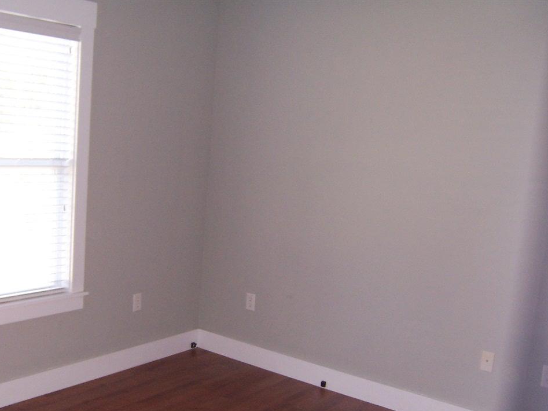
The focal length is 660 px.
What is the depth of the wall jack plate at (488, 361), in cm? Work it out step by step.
Edge pixels: (489, 351), (485, 372)
Real size ≈ 11.2 cm
Size in pixels = √((489 − 485)² + (372 − 351)²) = 21 px
Distance = focal length × real size ÷ size in pixels = 660 × 11.2 ÷ 21 = 352.0 cm
